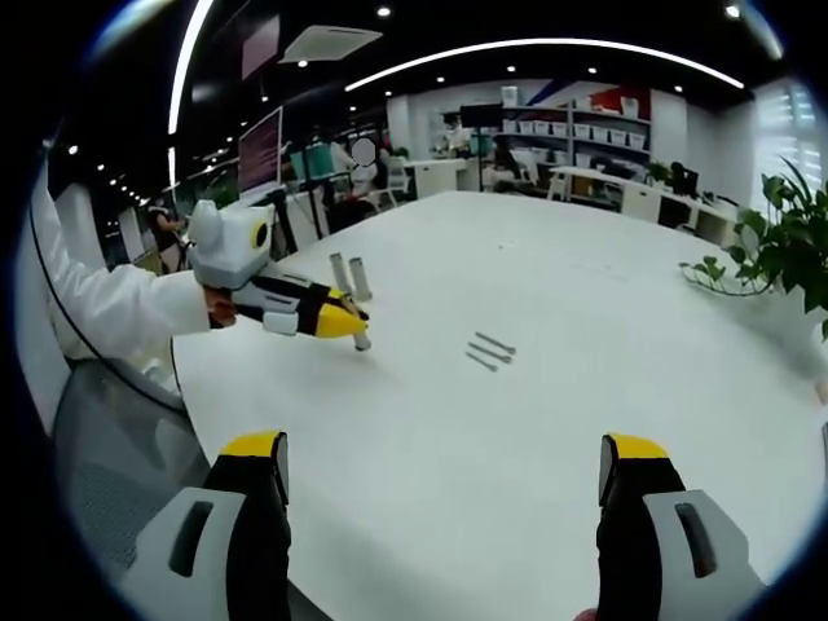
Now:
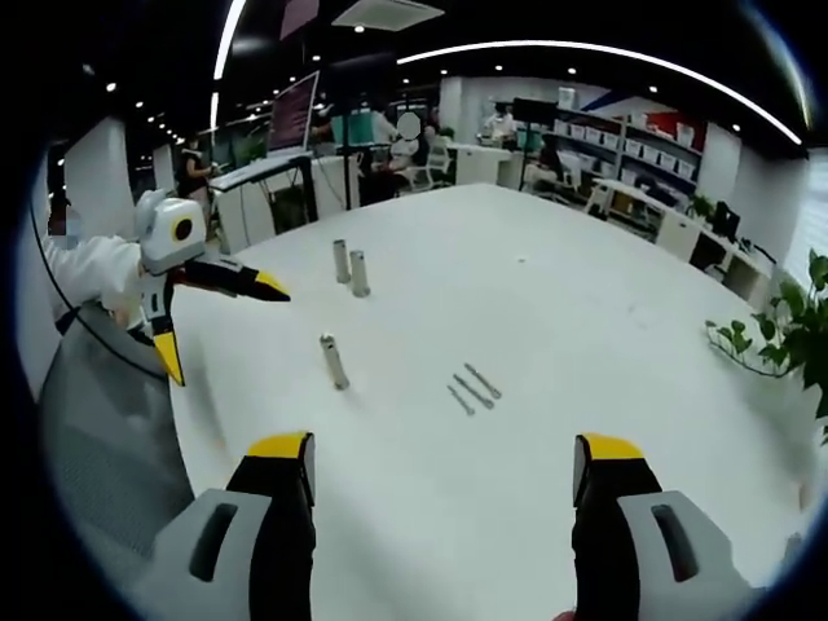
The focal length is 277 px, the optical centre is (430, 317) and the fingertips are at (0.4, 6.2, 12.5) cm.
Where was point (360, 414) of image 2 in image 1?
[391, 386]
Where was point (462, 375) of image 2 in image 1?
[476, 342]
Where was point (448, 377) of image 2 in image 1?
[464, 345]
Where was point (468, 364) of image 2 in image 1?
[479, 332]
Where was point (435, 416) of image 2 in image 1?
[462, 377]
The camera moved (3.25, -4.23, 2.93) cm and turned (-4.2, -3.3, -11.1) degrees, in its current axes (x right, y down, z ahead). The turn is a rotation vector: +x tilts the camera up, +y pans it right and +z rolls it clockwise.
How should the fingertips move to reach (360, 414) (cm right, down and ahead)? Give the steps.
Match in image 1: (391, 386)
Lens distortion: too large to triangulate
Depth by eye ≈ 23.5 cm
Right of the camera ≈ -6.4 cm
Down from the camera ≈ 8.8 cm
From the fingertips = (right, down, depth) − fingertips = (-6.4, 8.8, 23.5) − (0.4, 6.2, 12.5) = (-6.8, 2.6, 11.0) cm
Between the fingers? no
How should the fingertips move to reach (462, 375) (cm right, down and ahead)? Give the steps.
Match in image 1: (476, 342)
Lens distortion: small
With the camera's turn undone = (476, 342) rotated by (4.2, 3.3, 11.1) degrees = (488, 332)
Disparity in y = 332 − 375 = -43 px
Pixels from centre = 332 − 317 = 15 px
Depth = (focal length × move down − pixels from centre × move ahead) ÷ disparity = (277 × (-4.23) − 15 × 2.93) ÷ (-43) = (-1171.71 − 43.95) ÷ (-43) = -1215.66 ÷ (-43) = 28.3 cm
Right of the camera = (x − centre x) × depth ÷ focal length = (462 − 430) × 28.3 ÷ 277 = 3.3 cm
Down from the camera = (y − centre y) × depth ÷ focal length = (375 − 317) × 28.3 ÷ 277 = 5.9 cm
From the fingertips = (right, down, depth) − fingertips = (3.3, 5.9, 28.3) − (0.4, 6.2, 12.5) = (2.9, -0.3, 15.8) cm
Between the fingers? no
